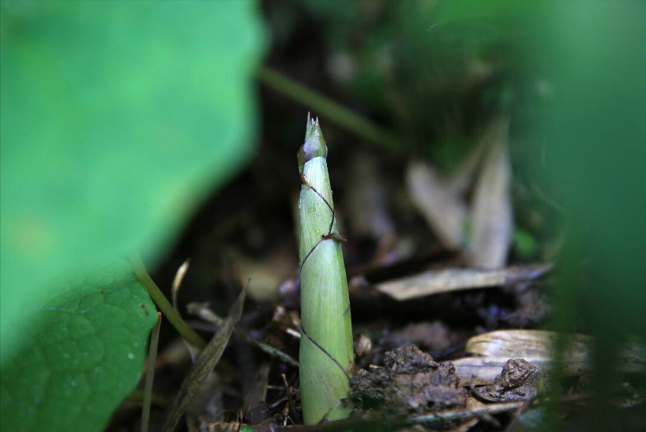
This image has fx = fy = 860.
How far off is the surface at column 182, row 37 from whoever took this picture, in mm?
268 mm

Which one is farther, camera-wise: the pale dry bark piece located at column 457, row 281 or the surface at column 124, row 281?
the pale dry bark piece located at column 457, row 281

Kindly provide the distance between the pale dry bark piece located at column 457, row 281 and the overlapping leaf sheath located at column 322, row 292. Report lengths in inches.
4.5 in

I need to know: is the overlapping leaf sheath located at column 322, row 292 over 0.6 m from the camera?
no

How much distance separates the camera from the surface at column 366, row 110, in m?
0.608 m

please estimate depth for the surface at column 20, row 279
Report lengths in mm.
249 mm

